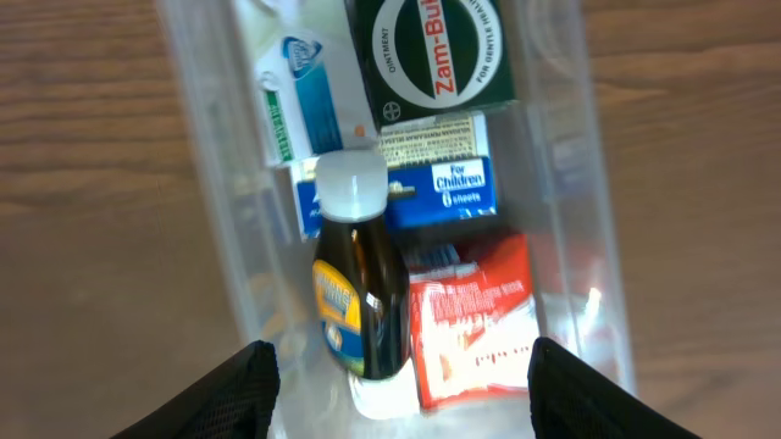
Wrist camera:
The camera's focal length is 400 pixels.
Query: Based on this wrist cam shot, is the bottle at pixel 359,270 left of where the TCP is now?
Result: Yes
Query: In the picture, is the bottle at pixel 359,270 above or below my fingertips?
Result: Above
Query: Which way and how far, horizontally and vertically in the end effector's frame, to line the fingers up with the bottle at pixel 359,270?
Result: 0.014 m left; 0.021 m down
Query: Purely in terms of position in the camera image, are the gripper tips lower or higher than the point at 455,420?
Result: Higher
